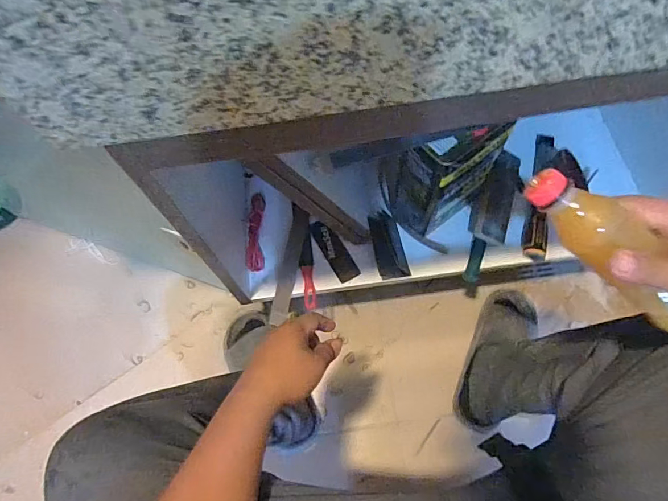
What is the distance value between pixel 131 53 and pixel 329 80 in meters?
0.120

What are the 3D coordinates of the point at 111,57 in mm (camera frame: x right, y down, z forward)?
(-128, -111, 248)

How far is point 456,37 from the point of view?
10.56 inches

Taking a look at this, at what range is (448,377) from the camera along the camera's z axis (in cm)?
85.0

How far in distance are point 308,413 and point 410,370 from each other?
0.228 m

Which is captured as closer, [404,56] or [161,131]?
[404,56]

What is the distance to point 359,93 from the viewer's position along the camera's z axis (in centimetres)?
30.0

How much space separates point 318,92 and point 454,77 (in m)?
0.095

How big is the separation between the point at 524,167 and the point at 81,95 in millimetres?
833

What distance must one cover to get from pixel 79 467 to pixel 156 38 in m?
0.359

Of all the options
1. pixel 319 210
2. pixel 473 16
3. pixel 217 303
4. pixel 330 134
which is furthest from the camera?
pixel 217 303

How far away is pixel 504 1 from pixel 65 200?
1.065 m

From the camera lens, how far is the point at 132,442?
0.382 metres

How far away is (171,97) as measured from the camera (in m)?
0.283

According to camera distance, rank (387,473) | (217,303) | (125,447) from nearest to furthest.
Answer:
1. (125,447)
2. (387,473)
3. (217,303)

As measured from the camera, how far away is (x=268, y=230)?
831 mm

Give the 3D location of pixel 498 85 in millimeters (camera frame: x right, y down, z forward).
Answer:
(119, -120, 312)

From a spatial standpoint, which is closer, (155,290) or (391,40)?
(391,40)

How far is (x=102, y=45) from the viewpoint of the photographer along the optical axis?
24.0 cm

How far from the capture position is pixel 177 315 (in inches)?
37.76

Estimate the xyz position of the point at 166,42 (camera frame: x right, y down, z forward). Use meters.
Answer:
(-0.095, -0.118, 0.245)

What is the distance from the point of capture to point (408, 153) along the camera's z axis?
2.046 ft
